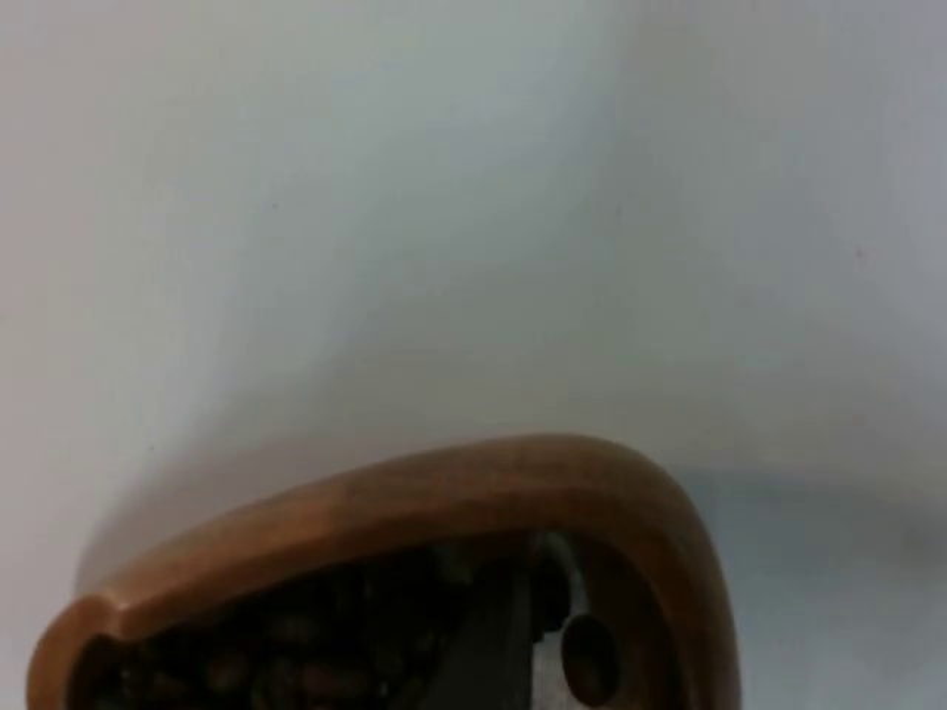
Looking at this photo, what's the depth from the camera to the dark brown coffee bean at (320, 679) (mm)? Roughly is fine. ~132 mm
